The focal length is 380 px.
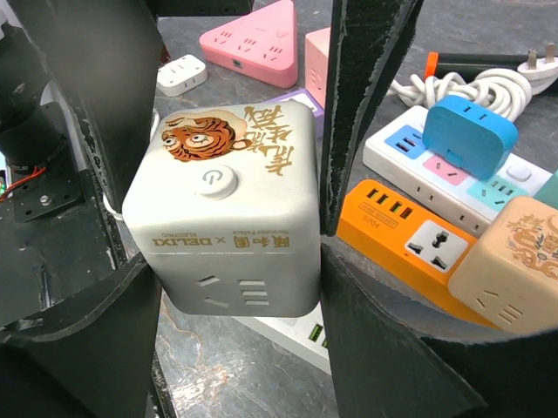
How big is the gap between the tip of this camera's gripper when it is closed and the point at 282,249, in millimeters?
46

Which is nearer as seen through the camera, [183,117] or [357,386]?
[357,386]

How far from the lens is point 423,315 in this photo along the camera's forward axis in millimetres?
83

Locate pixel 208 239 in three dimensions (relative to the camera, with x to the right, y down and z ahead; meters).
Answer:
(-0.020, 0.008, 0.104)

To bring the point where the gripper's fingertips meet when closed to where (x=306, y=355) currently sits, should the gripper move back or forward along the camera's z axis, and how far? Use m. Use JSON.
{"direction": "forward", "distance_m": 0.114}

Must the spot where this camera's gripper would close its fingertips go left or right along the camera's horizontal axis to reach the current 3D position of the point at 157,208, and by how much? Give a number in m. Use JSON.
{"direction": "left", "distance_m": 0.019}

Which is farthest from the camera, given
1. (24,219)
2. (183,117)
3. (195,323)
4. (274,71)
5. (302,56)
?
(302,56)

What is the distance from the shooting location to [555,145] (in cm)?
38.4

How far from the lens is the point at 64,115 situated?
1.505ft

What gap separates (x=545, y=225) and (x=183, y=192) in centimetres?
21.4

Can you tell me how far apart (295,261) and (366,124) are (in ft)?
0.14

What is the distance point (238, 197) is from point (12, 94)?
0.34 m

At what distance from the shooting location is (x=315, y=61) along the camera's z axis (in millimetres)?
370

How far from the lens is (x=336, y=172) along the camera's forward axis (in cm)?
10.6

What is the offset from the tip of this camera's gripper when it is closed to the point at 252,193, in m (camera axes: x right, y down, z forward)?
(0.008, -0.022, -0.047)

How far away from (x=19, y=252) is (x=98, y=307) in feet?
1.08

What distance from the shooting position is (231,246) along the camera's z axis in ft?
0.35

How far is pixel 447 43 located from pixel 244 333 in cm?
44.8

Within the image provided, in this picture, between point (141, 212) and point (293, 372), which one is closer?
point (141, 212)

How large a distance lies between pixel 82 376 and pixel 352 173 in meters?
0.33

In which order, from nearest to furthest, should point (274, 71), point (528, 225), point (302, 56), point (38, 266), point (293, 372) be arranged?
point (528, 225) → point (293, 372) → point (38, 266) → point (274, 71) → point (302, 56)

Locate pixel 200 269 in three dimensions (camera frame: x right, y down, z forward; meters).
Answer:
(-0.024, 0.019, 0.114)

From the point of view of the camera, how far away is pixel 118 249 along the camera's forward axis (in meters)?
0.34

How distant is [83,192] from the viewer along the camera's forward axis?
1.241 feet

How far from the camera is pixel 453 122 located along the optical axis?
0.30 metres

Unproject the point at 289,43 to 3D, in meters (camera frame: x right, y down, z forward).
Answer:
(0.011, -0.202, 0.464)

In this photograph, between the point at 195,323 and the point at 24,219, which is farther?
the point at 24,219
